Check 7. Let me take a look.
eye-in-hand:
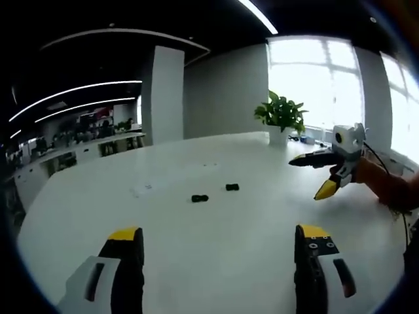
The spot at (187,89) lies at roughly 3.42 m from the camera.
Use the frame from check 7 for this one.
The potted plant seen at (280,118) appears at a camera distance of 0.76 m.
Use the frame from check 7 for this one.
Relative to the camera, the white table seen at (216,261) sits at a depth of 0.14 m.
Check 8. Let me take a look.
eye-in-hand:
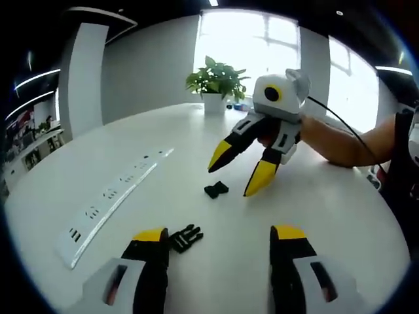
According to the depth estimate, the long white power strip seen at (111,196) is 0.15 m from the camera.
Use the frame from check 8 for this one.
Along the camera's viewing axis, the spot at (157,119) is 0.60 m out.
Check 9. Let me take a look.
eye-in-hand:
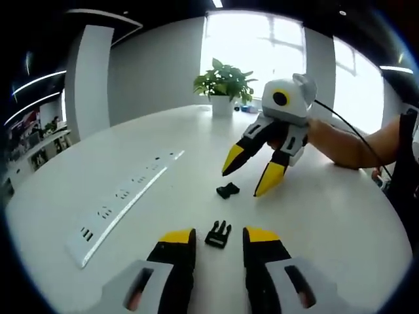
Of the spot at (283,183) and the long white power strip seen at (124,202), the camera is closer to the long white power strip seen at (124,202).
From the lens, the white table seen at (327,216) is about 0.14 m away.
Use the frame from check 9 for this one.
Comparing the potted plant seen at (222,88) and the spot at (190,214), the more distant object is the potted plant seen at (222,88).
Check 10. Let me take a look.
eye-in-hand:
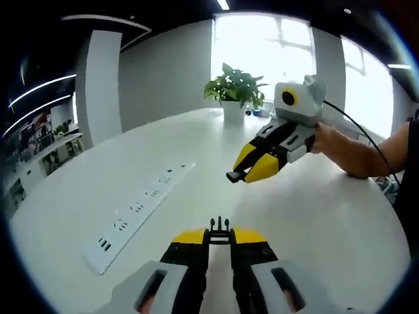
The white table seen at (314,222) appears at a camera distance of 0.16 m.
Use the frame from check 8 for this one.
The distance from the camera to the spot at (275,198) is 0.18 m.
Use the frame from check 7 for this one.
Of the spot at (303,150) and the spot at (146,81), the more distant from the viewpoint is the spot at (146,81).
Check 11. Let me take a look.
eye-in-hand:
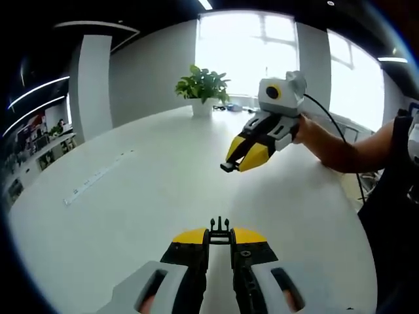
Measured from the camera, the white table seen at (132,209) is 0.19 m away.
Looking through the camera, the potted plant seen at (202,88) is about 0.75 m away.
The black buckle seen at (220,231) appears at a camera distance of 0.12 m.
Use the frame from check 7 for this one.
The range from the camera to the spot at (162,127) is 2.32 m.
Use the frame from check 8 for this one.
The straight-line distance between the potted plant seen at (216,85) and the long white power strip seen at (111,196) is 0.68 m.
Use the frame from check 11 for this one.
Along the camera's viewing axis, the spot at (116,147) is 0.43 m out.
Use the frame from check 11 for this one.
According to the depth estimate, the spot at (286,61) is 1.58 m from the camera.
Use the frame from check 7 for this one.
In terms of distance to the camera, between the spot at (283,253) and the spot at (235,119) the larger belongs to the spot at (235,119).
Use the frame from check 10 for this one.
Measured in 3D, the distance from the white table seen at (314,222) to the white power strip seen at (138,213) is 0.27 m.
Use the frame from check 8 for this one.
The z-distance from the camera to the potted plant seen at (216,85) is 0.64 m.
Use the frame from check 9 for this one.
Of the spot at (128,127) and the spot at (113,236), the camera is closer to the spot at (113,236).
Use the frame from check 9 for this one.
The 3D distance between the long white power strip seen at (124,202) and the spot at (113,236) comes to 0.06 m.
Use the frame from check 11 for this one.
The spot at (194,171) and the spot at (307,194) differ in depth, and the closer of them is the spot at (307,194).
